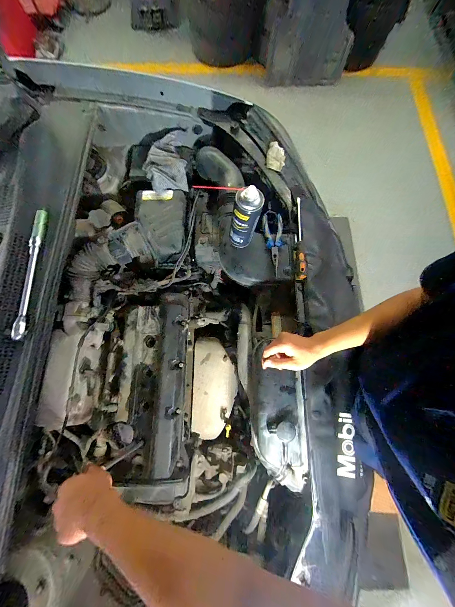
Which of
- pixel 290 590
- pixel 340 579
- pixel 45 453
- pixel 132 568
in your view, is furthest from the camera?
pixel 45 453

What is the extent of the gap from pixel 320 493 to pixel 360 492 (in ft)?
0.738

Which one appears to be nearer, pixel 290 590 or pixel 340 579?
pixel 290 590

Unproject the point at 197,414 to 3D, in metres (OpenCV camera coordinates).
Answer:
(-0.095, 0.348, 0.700)

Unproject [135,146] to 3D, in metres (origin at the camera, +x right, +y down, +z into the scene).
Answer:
(-0.320, -0.546, 0.775)

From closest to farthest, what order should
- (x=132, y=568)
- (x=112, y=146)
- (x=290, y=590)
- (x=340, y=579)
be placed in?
1. (x=290, y=590)
2. (x=132, y=568)
3. (x=340, y=579)
4. (x=112, y=146)

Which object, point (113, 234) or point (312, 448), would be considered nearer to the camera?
point (312, 448)

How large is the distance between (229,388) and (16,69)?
1.120 m

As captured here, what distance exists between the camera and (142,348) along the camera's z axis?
679mm

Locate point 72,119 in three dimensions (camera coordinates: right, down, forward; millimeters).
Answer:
(-482, -573, 694)

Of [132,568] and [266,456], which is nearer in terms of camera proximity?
[132,568]

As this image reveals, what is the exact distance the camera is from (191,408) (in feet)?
2.293

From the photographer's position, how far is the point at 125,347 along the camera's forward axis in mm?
657

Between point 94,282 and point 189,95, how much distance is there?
24.96 inches

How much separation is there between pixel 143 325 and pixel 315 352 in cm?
49.0

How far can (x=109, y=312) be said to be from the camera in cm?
69.7

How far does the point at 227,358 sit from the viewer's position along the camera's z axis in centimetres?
77.8

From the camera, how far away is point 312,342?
51.0 cm

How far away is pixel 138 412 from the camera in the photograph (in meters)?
0.632

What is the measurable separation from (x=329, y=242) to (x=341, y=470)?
70.5cm

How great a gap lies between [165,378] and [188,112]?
2.609ft

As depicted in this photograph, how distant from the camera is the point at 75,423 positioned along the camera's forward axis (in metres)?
0.621

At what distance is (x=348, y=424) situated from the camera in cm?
64.7
